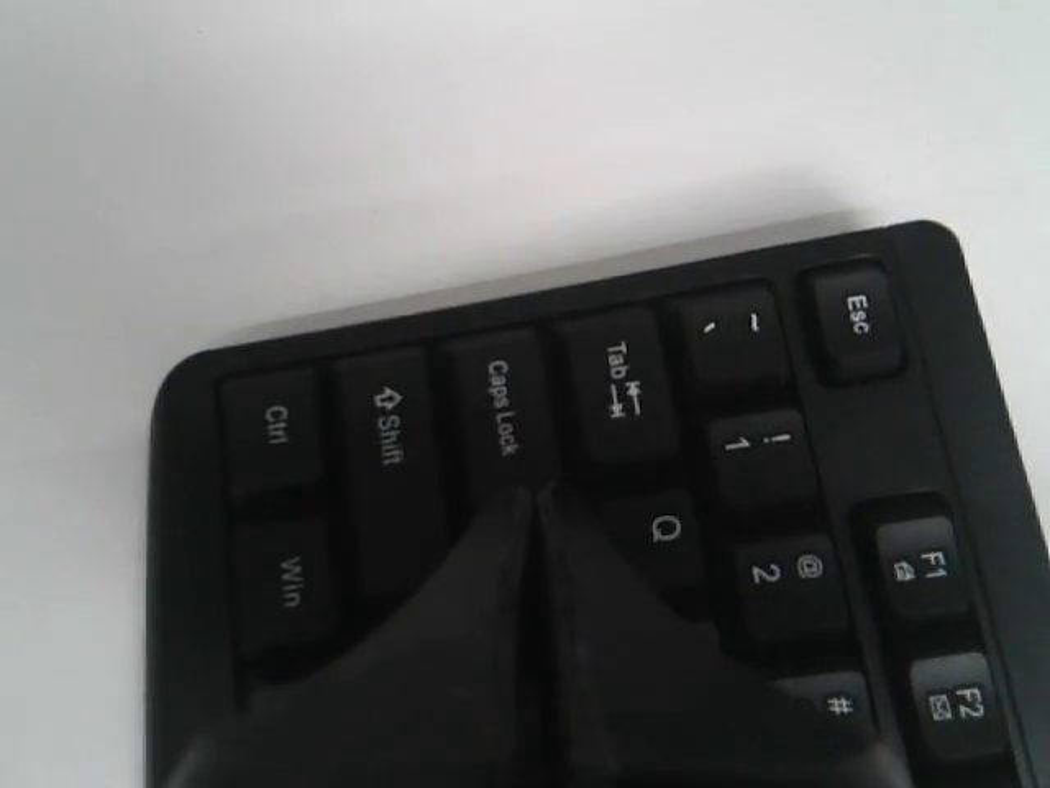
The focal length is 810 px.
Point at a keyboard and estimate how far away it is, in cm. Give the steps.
Location: (778, 419)
Opposite edges: (150, 504), (1032, 504)
Size in pixels = 1032 - 150 = 882 px
True size: about 13.9 cm
Depth = focal length * true size / size in pixels = 810 * 13.9 / 882 = 12.8 cm
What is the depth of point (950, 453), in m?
0.124
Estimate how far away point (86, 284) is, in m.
0.157
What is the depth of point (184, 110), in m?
0.163
